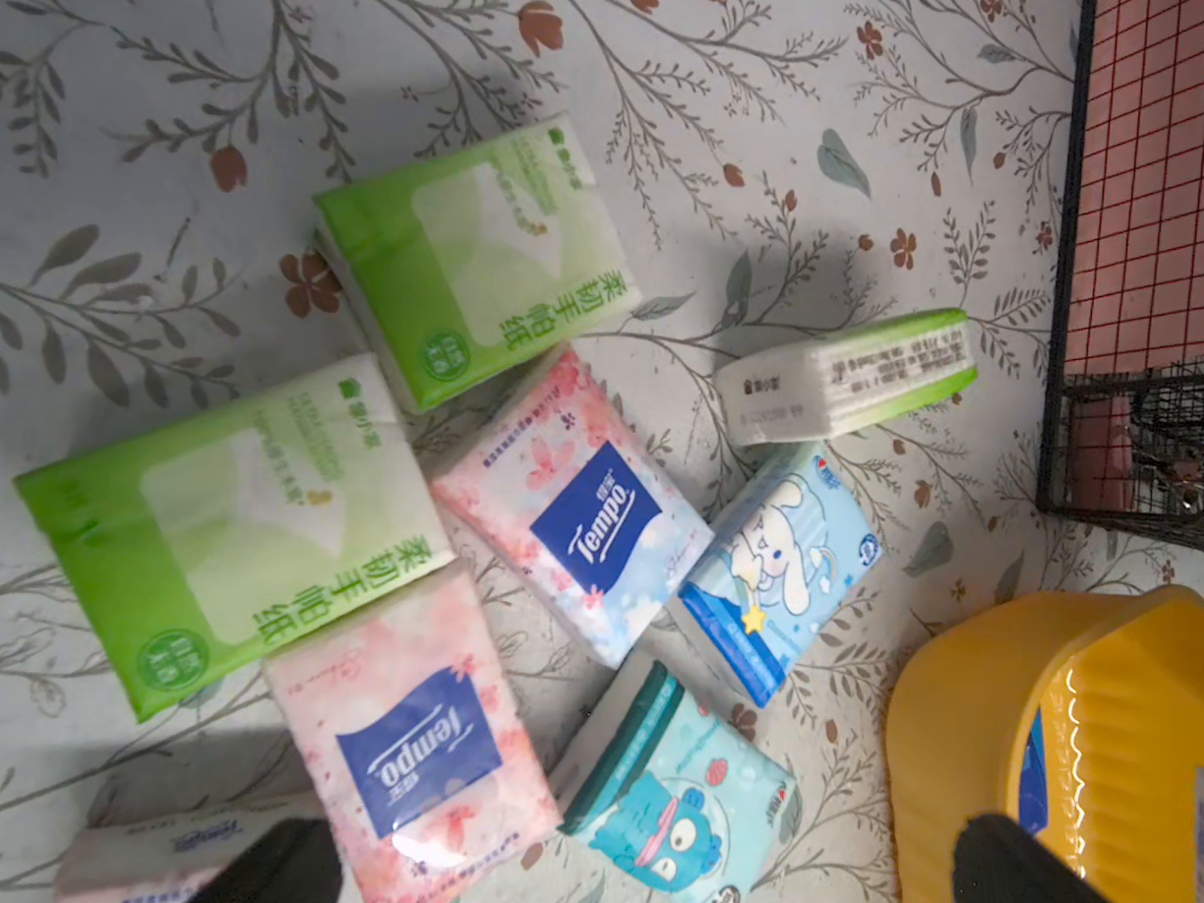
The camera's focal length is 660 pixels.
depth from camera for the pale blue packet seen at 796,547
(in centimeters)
Its depth is about 22.2 centimeters.
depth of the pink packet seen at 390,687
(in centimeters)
Depth: 15.9 centimeters.
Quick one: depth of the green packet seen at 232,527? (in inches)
5.7 inches, roughly.
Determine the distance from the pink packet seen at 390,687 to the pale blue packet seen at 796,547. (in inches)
Straight line: 5.2 inches.
